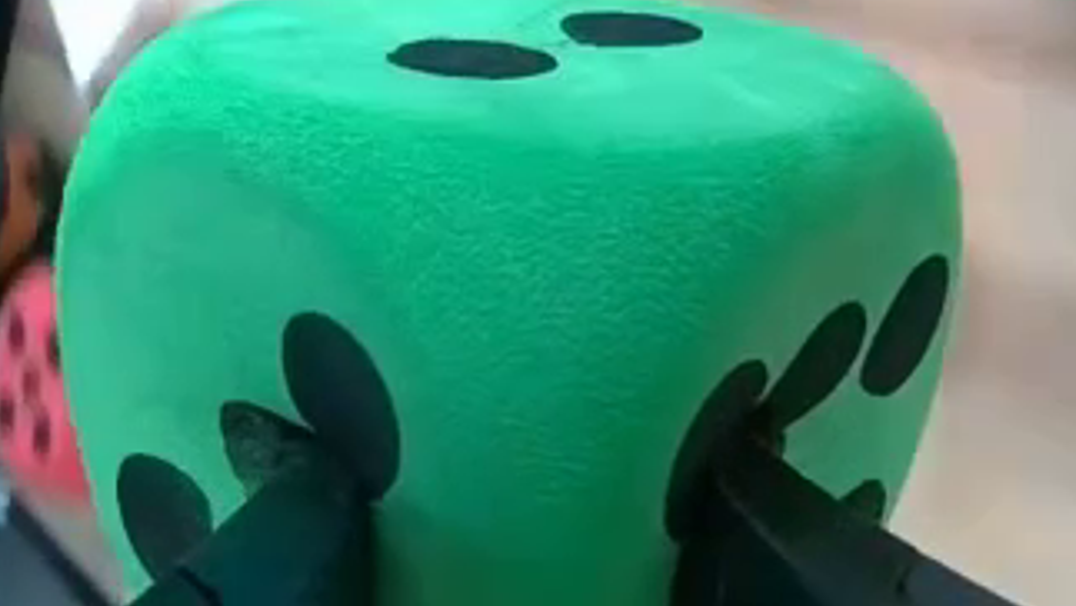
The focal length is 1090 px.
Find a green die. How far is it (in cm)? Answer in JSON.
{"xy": [528, 224], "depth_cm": 8.2}
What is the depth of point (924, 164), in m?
0.108
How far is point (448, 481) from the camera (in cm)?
8.8
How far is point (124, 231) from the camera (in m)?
0.110
